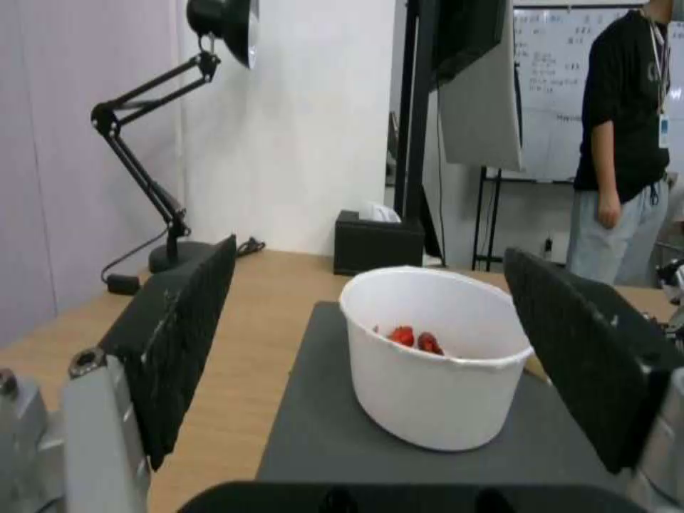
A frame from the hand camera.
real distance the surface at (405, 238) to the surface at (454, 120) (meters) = 1.4
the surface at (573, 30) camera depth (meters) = 2.5
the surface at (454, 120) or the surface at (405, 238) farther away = surface at (454, 120)
